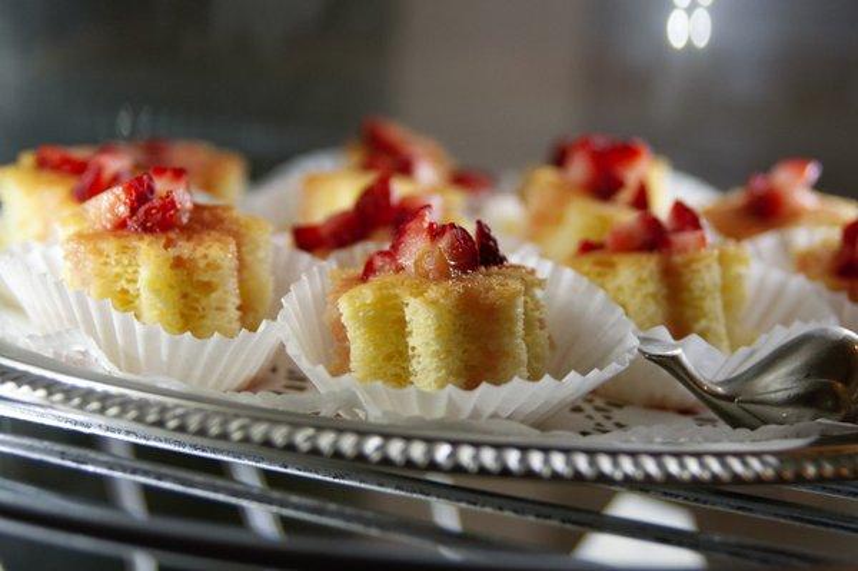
Prompt: Is it the ruffled paper cup near [515, 399] or the diced strawberry near [602, 163] that's farther from the camera?
Response: diced strawberry

Prompt: how far away is the cake plated on tray near [589, 191] from the camera in this shot
Answer in cm. Leave out the unit.
Response: 45.7

Prompt: the depth at the strawberry topping near [359, 218], in cm? Leave out the unit.
Response: 39.6

